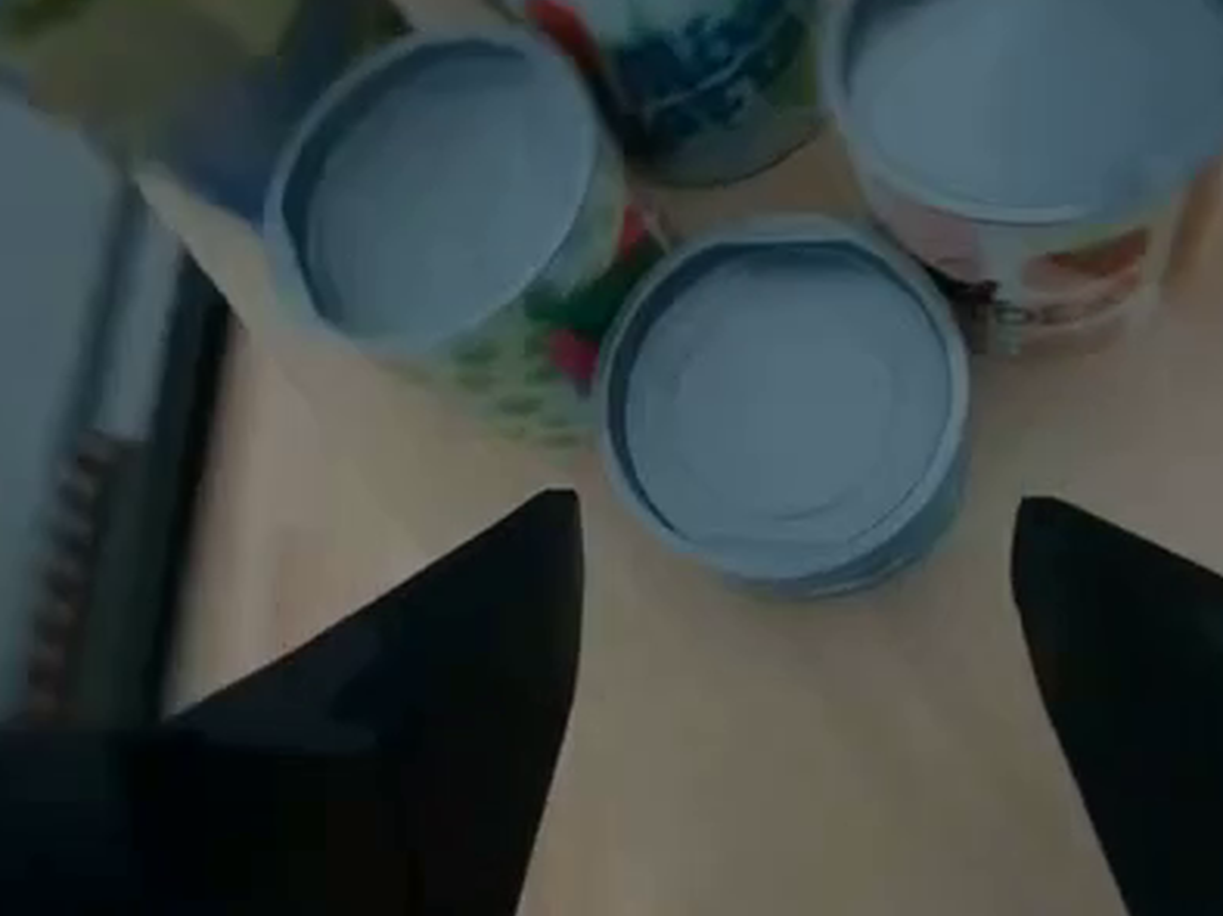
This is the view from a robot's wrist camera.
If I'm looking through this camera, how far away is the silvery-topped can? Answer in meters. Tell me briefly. Looks like 0.168m.
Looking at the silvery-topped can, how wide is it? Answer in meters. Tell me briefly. Best guess: 0.062m.
